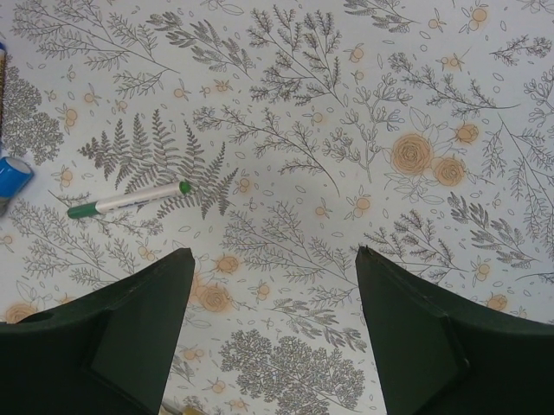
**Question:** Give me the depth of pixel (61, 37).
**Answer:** around 32.1 cm

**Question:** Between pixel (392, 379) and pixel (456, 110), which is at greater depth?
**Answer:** pixel (456, 110)

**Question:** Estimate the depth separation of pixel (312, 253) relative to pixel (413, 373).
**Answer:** around 25.1 cm

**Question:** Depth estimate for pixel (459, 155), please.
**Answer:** around 32.4 cm

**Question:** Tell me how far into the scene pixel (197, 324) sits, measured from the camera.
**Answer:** around 35.1 cm

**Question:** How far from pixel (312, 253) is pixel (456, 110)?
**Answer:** around 19.3 cm

